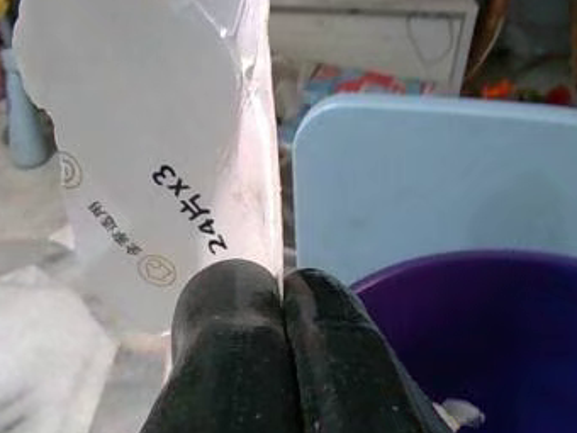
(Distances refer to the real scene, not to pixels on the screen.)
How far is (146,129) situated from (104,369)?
1011mm

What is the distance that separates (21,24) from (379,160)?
0.36 metres

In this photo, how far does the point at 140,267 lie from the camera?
5.69 inches

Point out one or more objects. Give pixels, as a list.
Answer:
- clear wrapper [163, 87]

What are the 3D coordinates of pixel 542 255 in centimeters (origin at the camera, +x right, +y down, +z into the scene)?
(14.4, 2.3, 40.8)

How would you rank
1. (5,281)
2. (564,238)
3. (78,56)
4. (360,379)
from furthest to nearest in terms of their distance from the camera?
1. (5,281)
2. (564,238)
3. (78,56)
4. (360,379)

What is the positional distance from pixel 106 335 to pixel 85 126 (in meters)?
1.06

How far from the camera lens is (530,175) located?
46.6 cm

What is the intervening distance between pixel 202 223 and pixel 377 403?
0.08 m

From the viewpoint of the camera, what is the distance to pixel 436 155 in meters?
0.47

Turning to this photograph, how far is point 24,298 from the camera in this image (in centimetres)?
120.1

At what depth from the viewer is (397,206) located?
0.49 m

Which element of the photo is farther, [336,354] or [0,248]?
[0,248]

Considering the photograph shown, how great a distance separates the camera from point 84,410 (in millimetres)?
1011

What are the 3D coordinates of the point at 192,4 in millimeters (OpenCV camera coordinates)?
(-19, -41, 132)

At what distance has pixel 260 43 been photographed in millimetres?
136

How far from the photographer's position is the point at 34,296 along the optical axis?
120.6 cm

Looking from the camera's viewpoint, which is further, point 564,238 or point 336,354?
point 564,238
